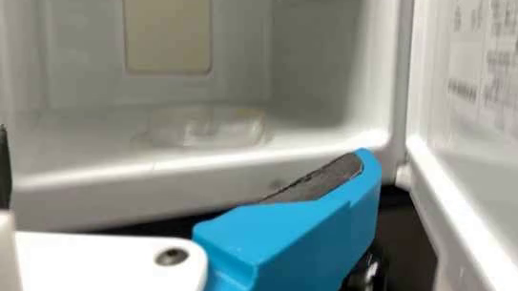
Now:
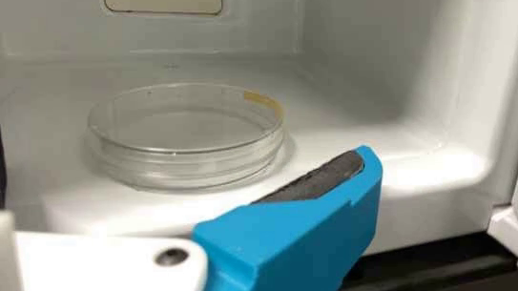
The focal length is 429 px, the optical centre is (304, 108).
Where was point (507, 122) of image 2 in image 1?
[393, 108]
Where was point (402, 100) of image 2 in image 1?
[340, 112]
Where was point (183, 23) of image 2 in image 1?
[183, 79]
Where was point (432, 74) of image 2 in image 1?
[355, 91]
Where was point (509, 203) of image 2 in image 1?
[405, 161]
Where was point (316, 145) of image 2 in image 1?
[286, 136]
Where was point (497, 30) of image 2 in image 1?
[383, 58]
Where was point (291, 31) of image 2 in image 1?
[262, 82]
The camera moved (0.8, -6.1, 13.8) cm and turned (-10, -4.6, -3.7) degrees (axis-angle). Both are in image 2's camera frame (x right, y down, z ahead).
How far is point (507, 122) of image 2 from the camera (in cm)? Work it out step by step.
Same point in image 1: (393, 108)
Lens distortion: small
Corrected for the turn = (393, 108) rotated by (10, 4.6, 3.7) degrees = (434, 39)
Disparity in y = 39 - 122 = -83 px
Pixels from centre = 39 - 108 = -69 px
Depth = (focal length · move down - pixels from centre · move ahead) / disparity = (429 · (-6.1) - (-69) · 13.8) / (-83) = (-2616.9 - (-952.2)) / (-83) = -1664.7 / (-83) = 20.1 cm
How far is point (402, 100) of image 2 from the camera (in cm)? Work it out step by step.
Same point in image 1: (340, 112)
Lens distortion: small
Corrected for the turn = (340, 112) rotated by (10, 4.6, 3.7) degrees = (378, 40)
Disparity in y = 40 - 100 = -60 px
Pixels from centre = 40 - 108 = -68 px
Depth = (focal length · move down - pixels from centre · move ahead) / disparity = (429 · (-6.1) - (-68) · 13.8) / (-60) = (-2616.9 - (-938.4)) / (-60) = -1678.5 / (-60) = 28.0 cm
